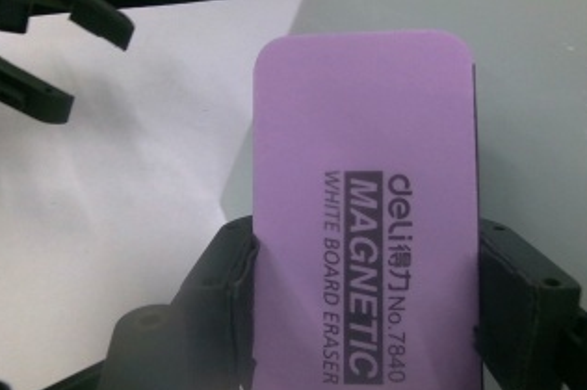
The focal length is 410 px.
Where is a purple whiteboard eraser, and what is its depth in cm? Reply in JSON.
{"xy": [366, 374], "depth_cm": 7.6}
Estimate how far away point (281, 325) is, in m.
0.08
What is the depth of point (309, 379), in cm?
7.7
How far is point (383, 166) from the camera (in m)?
0.08
